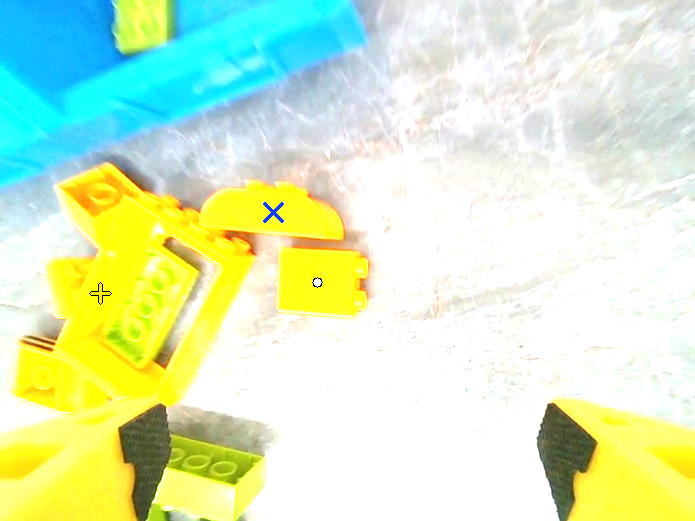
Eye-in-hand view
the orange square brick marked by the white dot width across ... 41 millimetres
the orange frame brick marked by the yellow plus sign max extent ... 104 millimetres
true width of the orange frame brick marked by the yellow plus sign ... 71 millimetres
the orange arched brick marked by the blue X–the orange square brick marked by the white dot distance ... 40 millimetres
